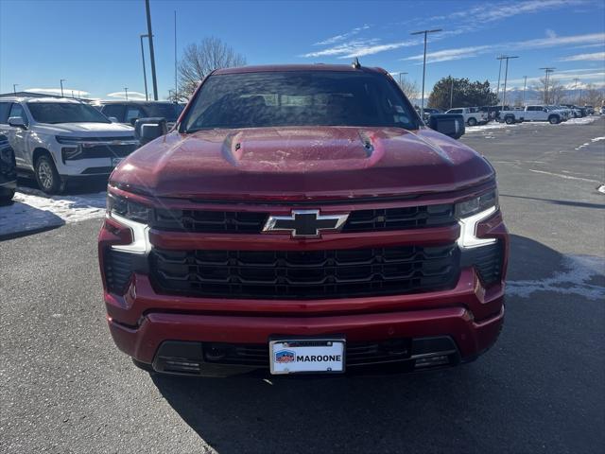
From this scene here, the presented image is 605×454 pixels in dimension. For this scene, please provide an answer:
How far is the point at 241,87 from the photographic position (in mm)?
3746

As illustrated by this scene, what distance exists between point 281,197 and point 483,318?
3.62ft

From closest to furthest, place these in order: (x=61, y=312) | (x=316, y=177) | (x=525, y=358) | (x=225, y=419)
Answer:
(x=316, y=177) → (x=225, y=419) → (x=525, y=358) → (x=61, y=312)

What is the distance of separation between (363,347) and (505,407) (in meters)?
1.04

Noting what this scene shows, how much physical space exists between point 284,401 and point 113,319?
103cm

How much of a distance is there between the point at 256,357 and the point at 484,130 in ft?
136

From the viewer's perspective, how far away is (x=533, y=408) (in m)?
2.60

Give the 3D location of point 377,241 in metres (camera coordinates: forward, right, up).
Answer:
(2.06, 0.32, -0.06)

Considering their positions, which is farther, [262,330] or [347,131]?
[347,131]

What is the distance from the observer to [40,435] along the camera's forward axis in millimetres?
2387

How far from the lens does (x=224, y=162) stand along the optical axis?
2.19 meters

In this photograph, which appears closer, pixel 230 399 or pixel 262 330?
pixel 262 330

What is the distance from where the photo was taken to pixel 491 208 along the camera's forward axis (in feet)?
7.53

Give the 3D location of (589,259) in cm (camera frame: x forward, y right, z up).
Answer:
(518, 308, -35)

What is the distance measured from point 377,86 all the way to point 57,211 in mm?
6092

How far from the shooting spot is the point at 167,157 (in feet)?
7.67

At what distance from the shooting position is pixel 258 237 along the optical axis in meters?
2.04

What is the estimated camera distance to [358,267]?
2.12 metres

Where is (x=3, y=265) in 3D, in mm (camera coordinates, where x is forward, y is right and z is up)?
(5039, -3122, -399)

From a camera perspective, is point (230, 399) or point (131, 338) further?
point (230, 399)

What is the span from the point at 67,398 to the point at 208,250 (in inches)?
54.1

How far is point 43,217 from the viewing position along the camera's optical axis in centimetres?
737

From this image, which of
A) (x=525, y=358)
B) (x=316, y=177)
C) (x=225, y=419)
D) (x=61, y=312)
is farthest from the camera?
(x=61, y=312)
